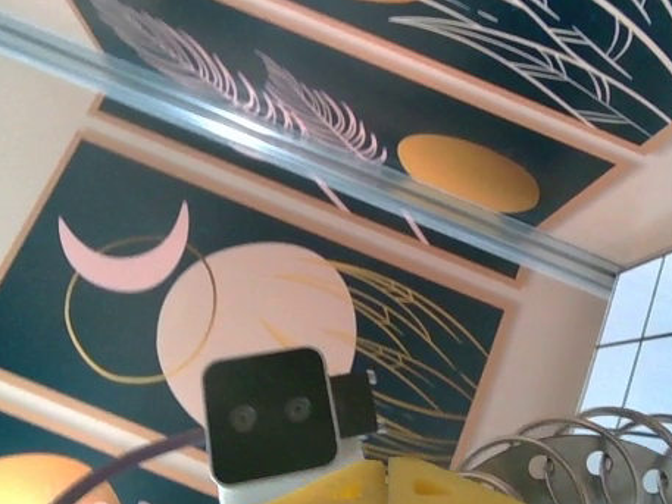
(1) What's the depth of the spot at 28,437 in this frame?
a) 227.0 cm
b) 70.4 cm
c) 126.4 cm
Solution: b)
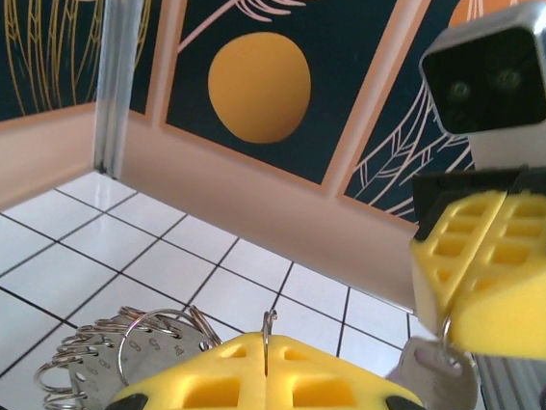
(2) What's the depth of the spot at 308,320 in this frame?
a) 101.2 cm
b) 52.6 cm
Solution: b)
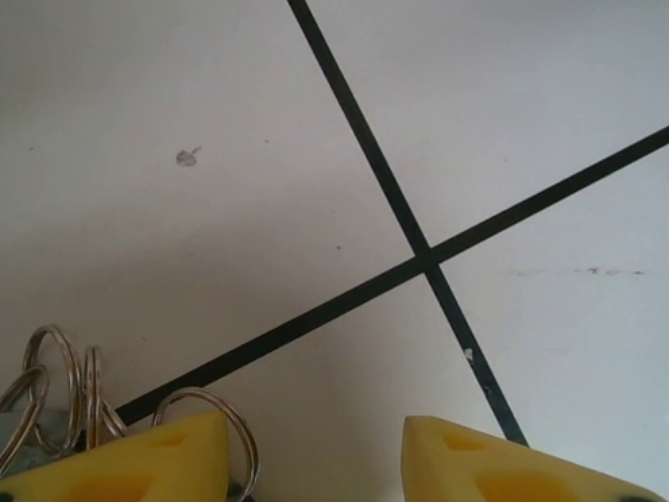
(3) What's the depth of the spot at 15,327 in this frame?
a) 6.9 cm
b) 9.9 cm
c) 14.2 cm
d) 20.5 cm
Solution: b)
